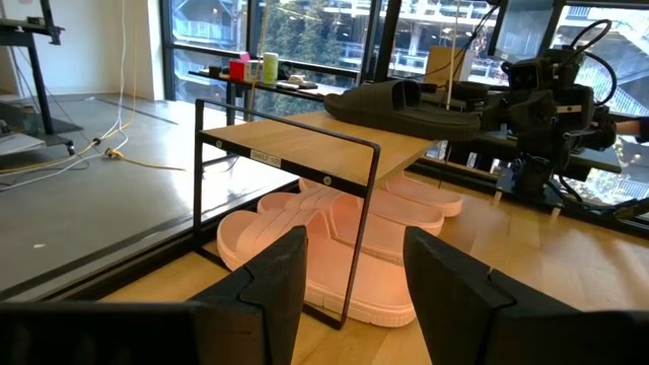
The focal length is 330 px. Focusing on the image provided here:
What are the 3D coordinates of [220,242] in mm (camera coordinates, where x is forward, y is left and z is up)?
(371, 121, -64)

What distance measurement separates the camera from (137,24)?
4100 mm

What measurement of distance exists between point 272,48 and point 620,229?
11.467 ft

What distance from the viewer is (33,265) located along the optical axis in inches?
62.08

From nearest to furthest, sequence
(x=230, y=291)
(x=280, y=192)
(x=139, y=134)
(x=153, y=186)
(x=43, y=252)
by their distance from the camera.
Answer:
1. (x=230, y=291)
2. (x=280, y=192)
3. (x=43, y=252)
4. (x=153, y=186)
5. (x=139, y=134)

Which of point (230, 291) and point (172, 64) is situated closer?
point (230, 291)

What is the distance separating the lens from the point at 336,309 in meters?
0.32

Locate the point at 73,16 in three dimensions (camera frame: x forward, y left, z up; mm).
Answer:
(3776, 2954, 1968)

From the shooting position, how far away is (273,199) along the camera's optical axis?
0.49 metres

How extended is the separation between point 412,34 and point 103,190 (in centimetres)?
273.5

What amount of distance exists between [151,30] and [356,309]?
191.66 inches

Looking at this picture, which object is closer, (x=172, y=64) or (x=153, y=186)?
(x=153, y=186)

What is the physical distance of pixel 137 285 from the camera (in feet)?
1.07

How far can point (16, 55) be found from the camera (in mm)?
3017

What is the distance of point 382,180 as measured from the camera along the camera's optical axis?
0.29 metres

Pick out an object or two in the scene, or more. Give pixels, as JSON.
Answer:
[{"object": "shelf", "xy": [303, 137]}]

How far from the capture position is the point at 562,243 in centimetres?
54.6

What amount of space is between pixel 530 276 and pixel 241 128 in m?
0.42
